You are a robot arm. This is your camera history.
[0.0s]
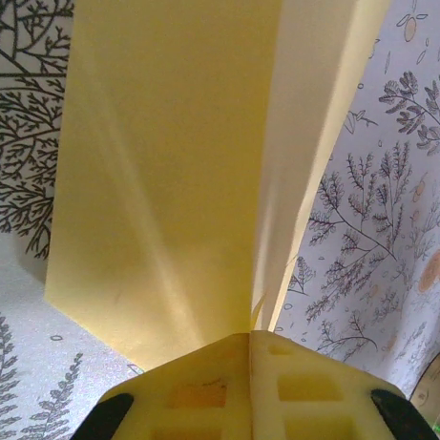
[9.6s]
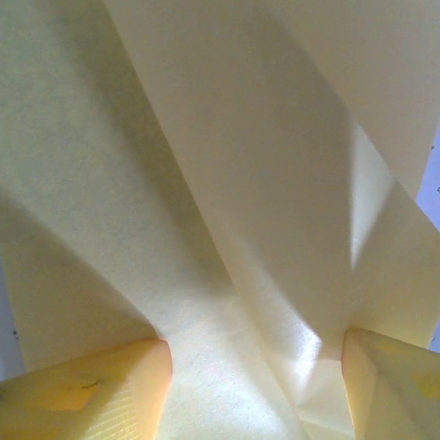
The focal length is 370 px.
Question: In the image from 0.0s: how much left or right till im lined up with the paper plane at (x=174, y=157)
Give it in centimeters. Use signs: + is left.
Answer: +1.7

